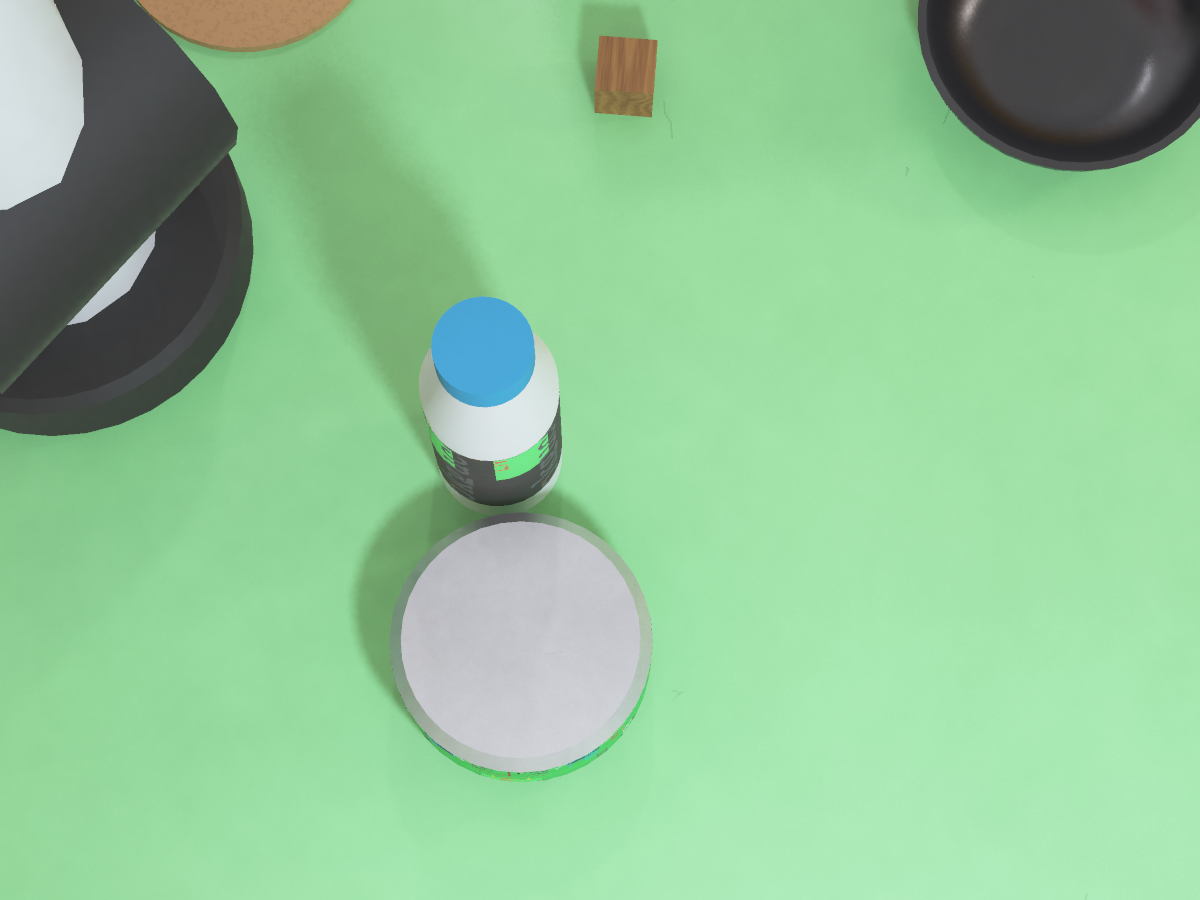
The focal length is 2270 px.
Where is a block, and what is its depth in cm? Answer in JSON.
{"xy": [625, 76], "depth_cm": 79.6}
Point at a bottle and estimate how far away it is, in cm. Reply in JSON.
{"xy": [492, 407], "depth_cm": 67.3}
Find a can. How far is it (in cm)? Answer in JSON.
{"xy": [521, 646], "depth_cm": 72.9}
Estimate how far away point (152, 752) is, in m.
0.76
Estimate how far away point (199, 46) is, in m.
0.82
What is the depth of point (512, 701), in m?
0.72
